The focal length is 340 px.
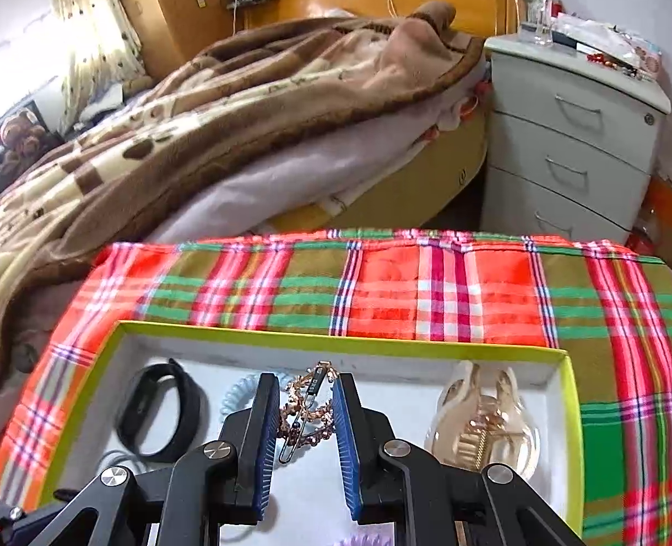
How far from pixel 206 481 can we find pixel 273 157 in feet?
1.421

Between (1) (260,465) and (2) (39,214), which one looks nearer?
(1) (260,465)

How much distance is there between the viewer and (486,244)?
0.232 metres

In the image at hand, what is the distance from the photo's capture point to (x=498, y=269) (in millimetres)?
214

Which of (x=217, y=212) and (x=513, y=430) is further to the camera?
(x=217, y=212)

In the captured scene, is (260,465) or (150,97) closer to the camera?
(260,465)

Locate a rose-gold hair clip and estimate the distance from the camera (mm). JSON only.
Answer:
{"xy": [308, 409], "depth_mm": 131}

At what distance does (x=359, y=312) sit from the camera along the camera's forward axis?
0.683 feet

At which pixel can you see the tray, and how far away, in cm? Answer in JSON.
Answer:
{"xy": [572, 425], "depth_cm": 11.6}

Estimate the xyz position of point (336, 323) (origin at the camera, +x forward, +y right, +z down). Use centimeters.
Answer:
(20.4, 0.0, 3.1)

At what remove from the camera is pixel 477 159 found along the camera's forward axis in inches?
28.15

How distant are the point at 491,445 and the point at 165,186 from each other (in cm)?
45.6

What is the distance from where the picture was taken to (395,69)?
58.4 cm

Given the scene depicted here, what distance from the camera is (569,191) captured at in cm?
59.6

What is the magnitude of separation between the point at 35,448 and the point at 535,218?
3.074 ft

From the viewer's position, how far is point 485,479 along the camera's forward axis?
6.3 cm

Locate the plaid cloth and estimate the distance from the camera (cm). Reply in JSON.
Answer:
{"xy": [415, 282], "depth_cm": 21.7}

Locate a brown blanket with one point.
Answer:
(140,161)

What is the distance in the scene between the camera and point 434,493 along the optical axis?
6.0 centimetres

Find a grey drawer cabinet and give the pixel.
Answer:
[575, 139]

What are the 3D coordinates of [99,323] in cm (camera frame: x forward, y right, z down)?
(23.6, -20.0, 4.0)

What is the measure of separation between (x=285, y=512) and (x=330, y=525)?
23 mm
